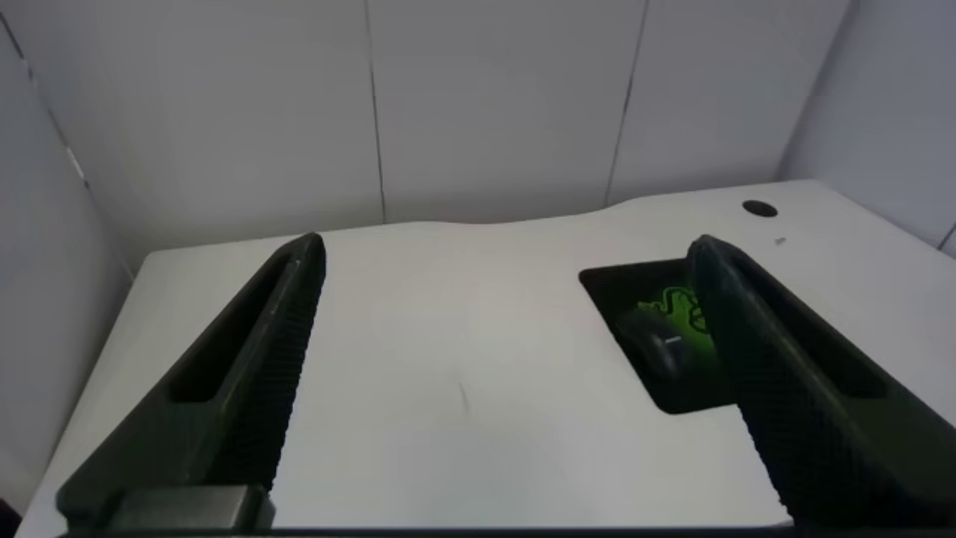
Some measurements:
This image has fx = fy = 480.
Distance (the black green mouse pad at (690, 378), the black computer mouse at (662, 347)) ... 1.8 inches
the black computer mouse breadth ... 2.1 inches
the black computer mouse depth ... 21.8 inches
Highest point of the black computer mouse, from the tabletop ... 0.8 inches
